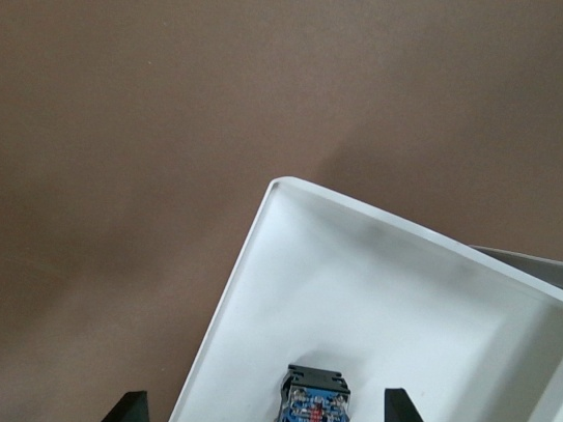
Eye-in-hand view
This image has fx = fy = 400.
How far forward must the end effector still travel before its fingertips draw even with the green-capped button @ (314,416)?
A) 10.8 cm
B) 5.9 cm
Answer: B
For alignment with the green-capped button @ (314,416), how should the TCP move across and up or down in its own frame?
A) right: 2.4 cm and up: 4.2 cm
B) right: 2.4 cm and down: 4.2 cm
C) left: 2.4 cm and up: 4.2 cm
D) left: 2.4 cm and down: 4.2 cm
Answer: B
